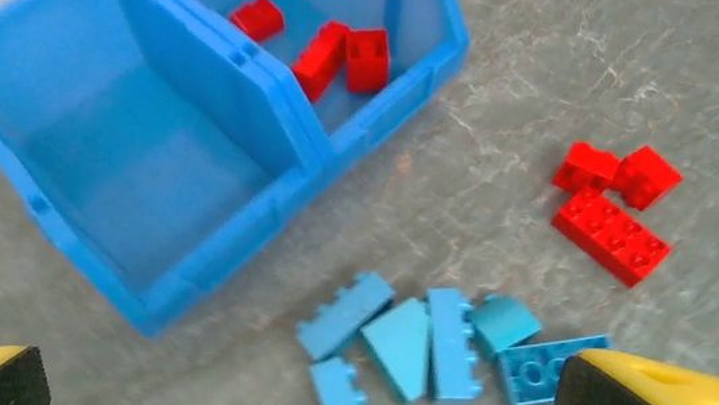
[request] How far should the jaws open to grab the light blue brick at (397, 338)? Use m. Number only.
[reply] 0.034
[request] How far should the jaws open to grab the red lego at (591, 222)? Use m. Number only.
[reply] 0.035
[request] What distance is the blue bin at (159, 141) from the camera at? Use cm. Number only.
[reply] 43.6
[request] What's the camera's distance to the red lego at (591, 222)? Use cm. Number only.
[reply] 34.6
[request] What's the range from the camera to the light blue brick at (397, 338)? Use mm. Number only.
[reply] 310
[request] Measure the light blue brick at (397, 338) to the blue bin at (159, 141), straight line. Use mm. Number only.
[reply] 246
